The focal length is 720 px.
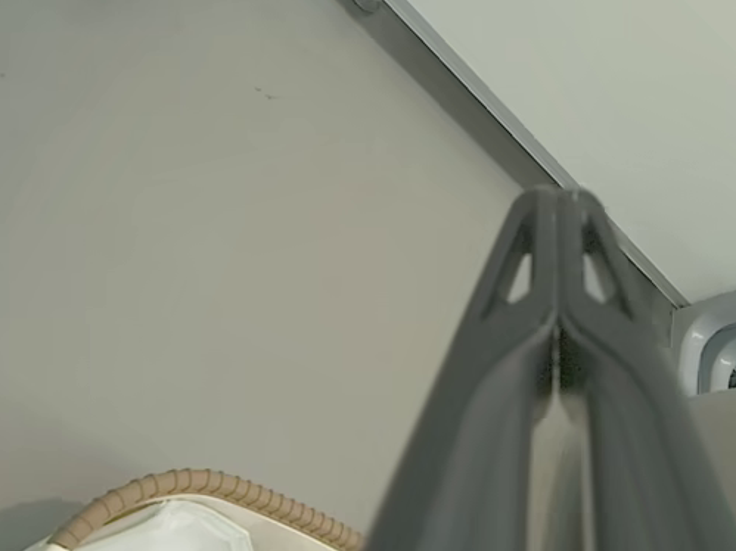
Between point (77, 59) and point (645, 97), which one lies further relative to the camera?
point (645, 97)

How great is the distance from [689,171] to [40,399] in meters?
0.65

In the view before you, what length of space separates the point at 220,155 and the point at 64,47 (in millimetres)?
141

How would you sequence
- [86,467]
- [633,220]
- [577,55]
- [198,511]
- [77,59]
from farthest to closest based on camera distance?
[633,220] > [577,55] > [77,59] > [86,467] > [198,511]

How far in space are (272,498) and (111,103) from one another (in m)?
0.36

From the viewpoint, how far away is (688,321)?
0.93 m

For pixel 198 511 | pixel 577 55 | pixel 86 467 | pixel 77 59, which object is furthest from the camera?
pixel 577 55

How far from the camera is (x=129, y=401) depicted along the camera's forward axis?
554mm

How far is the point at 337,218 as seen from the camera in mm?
721

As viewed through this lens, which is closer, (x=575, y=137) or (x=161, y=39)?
(x=161, y=39)

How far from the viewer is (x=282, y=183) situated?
2.276 ft

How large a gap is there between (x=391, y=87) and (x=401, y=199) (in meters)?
0.14

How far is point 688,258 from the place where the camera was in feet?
2.81

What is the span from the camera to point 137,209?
60.3cm

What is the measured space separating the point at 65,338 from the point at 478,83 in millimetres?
478

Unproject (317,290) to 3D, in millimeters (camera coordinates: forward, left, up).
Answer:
(681, 42, -13)

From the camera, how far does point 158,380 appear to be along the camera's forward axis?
571 millimetres

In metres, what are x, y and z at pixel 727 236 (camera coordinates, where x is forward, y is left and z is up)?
(0.807, -0.431, 0.045)

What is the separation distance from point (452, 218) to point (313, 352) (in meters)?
0.25

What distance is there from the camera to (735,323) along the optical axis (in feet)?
2.93

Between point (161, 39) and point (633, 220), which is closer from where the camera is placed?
point (161, 39)

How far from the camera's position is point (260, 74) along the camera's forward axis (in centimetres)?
72.0

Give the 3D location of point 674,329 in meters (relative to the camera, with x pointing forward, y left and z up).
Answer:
(0.935, -0.415, -0.077)
